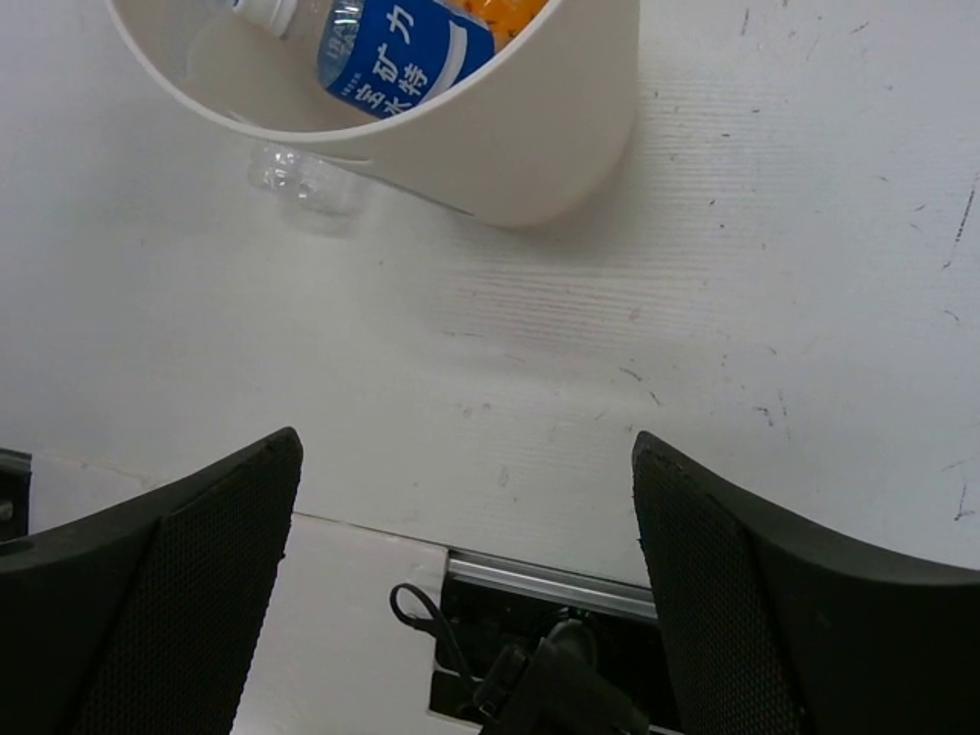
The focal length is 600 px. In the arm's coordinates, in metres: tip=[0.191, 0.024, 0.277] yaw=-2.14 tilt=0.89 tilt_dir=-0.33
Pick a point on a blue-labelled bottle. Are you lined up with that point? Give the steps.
Blue-labelled bottle: pixel (383, 54)
Where the gripper would land, going straight down: (592, 389)
Offset right in the image ≈ -0.076 m
Offset up in the image ≈ 0.158 m
Image right, in the arm's axes = (cos(yaw), sin(yaw)) = (cos(-2.14), sin(-2.14)) = (-0.539, -0.842)
Image up, in the arm's axes = (-sin(yaw), cos(yaw)) = (0.842, -0.539)
Move = offset right * image right + offset up * image up = -0.076 * (-0.539, -0.842) + 0.158 * (0.842, -0.539) = (0.174, -0.021) m
Goal = tip + move = (0.191, 0.024) + (0.174, -0.021) = (0.365, 0.003) m
Length of the move = sqrt(0.174^2 + (-0.021)^2) = 0.175 m
Lined up (within 0.02 m)? 0.175 >= 0.02, so no
